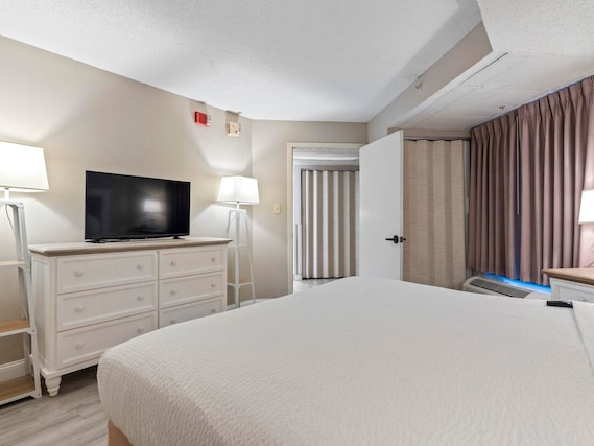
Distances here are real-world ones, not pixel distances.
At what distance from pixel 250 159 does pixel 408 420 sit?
3.43 metres

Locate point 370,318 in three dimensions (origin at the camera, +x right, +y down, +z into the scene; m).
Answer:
(0.27, 0.36, 1.15)

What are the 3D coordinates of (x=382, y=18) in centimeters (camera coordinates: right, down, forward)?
(53, -127, 189)

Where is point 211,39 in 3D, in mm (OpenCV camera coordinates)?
(-593, -1269, 2100)

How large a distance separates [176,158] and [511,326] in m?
2.92

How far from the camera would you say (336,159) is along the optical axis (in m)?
5.28

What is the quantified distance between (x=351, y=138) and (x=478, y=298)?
9.36 ft

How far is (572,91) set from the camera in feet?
7.61

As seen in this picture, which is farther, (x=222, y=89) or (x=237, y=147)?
(x=237, y=147)

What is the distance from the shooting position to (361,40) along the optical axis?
6.96ft

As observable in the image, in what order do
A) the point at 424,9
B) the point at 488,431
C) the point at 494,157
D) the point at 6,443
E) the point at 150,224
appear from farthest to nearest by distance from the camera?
the point at 494,157 > the point at 150,224 > the point at 424,9 > the point at 6,443 > the point at 488,431

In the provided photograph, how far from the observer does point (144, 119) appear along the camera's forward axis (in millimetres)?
2761

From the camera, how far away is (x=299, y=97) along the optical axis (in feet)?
10.1

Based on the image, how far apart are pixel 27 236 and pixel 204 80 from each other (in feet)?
6.00

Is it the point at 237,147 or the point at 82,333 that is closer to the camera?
the point at 82,333

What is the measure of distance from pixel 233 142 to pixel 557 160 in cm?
305

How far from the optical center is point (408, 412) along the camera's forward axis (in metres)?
0.58

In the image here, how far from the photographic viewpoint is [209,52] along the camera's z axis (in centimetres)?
228

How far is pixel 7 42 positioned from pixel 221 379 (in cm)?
270

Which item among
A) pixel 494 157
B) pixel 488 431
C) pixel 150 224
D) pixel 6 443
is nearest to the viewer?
pixel 488 431

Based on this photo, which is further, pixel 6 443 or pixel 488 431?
pixel 6 443

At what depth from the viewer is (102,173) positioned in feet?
7.44

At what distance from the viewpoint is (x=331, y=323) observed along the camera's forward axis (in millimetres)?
1098
